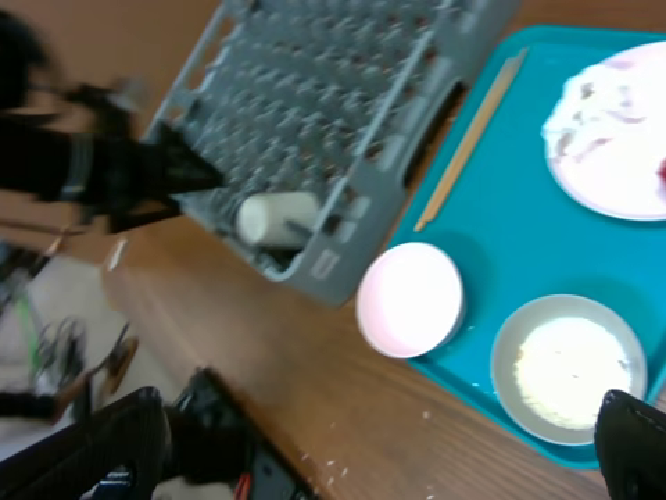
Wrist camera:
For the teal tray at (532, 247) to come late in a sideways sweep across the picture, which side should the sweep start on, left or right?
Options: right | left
left
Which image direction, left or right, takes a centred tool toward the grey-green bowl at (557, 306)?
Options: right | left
right
